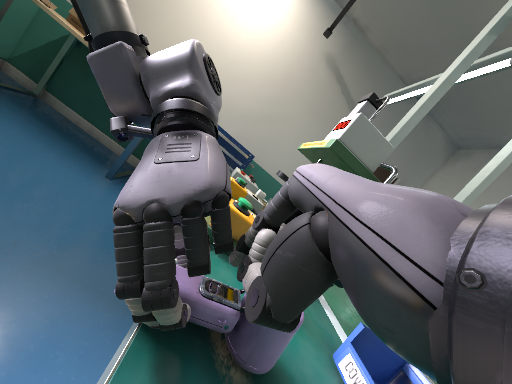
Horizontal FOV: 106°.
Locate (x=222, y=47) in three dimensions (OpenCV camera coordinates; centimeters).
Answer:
(-35.8, -154.4, 207.6)

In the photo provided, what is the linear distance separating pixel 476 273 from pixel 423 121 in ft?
10.848

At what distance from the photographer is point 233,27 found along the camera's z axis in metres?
2.048

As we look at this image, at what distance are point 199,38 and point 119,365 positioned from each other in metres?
2.627

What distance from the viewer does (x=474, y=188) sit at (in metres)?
0.748

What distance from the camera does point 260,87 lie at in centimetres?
219.1

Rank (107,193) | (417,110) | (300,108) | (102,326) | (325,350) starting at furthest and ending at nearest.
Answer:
(300,108) > (107,193) > (102,326) > (417,110) > (325,350)

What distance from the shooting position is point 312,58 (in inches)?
85.83

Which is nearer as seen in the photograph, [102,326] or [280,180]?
[102,326]

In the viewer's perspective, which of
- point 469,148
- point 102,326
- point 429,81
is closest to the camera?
point 102,326

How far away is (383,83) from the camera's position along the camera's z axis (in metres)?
2.307

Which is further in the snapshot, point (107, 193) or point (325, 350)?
point (107, 193)

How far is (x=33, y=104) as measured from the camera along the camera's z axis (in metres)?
1.818

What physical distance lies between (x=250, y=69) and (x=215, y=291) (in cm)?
244.1

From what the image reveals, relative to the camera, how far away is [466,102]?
2.001 metres

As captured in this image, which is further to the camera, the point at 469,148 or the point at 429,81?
the point at 469,148

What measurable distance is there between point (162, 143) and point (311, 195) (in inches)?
5.22

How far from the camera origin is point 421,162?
8.391 feet

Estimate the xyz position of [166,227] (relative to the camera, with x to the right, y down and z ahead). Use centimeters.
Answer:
(-5.5, 2.2, 12.0)

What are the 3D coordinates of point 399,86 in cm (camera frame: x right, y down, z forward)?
(172.2, -126.6, 233.2)

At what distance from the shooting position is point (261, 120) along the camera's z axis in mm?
2264

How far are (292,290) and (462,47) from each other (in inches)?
105.02

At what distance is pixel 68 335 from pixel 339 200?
1077 millimetres
